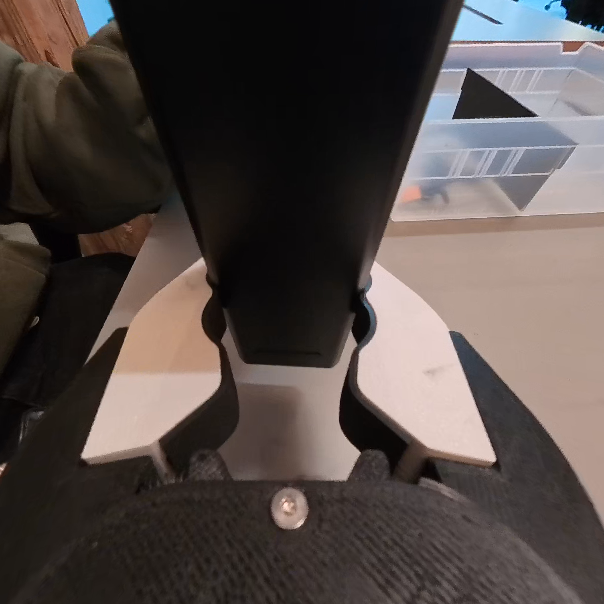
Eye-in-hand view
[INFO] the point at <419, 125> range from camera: 6.0 cm.
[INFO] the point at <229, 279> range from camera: 9.8 cm.
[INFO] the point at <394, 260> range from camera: 28.8 cm.
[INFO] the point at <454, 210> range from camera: 31.7 cm.
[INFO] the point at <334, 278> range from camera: 9.6 cm.
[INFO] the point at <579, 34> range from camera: 64.0 cm.
